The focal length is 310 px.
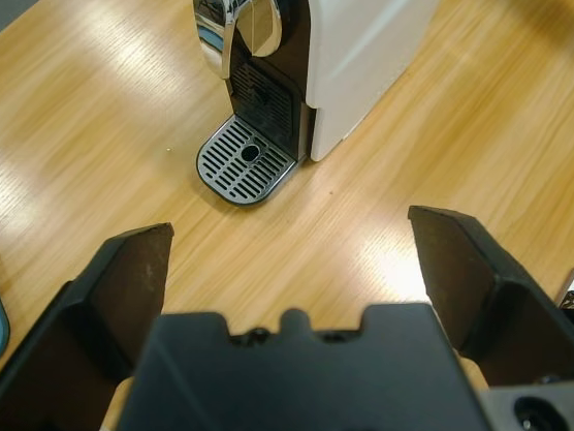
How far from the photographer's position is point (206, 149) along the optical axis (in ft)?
1.026

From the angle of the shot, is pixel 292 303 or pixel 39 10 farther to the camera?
pixel 39 10

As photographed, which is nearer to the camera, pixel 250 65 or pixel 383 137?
pixel 250 65

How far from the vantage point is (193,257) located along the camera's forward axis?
0.305 meters

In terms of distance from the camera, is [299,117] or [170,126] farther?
[170,126]

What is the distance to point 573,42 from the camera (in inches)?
15.52

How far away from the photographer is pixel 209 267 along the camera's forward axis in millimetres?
303

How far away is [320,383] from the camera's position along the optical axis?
4.4cm

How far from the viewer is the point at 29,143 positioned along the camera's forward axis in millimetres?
343

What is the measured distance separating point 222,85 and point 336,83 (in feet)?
0.606

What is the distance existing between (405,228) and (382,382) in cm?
29.3

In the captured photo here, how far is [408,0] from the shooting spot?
23.4 centimetres

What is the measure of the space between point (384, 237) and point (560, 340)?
257 millimetres

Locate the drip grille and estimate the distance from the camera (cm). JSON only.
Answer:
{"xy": [246, 162], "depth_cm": 31.0}

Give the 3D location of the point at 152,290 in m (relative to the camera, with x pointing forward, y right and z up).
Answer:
(0.103, -0.046, -0.026)

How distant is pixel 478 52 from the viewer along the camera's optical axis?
386mm

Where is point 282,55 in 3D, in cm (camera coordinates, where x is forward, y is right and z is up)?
(20.6, -0.3, 10.1)

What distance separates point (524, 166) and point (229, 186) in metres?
0.319
